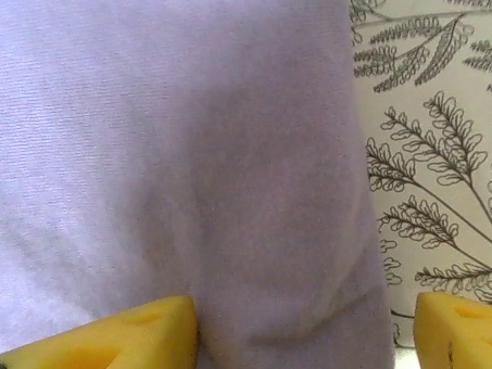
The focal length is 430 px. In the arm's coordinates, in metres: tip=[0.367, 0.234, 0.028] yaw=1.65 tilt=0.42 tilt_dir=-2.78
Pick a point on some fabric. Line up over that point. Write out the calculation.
Fabric: at (156, 139)
Going straight down, the gripper lands at: (308, 307)
Gap right in the picture ≈ -0.036 m
Gap up in the picture ≈ 0.039 m
Picture right, in the arm's axes = (cos(yaw), sin(yaw)) = (cos(1.65), sin(1.65)) = (-0.079, 0.997)
Picture up, in the arm's axes = (-sin(yaw), cos(yaw)) = (-0.997, -0.079)
Move = gap right × picture right + gap up × picture up = -0.036 × (-0.079, 0.997) + 0.039 × (-0.997, -0.079) = (-0.036, -0.039) m
Goal = tip + move = (0.367, 0.234) + (-0.036, -0.039) = (0.331, 0.195) m
Length of the move = √((-0.036)² + (-0.039)²) = 0.053 m
Already lined up (within 0.02 m)? 0.053 ≥ 0.02, so no
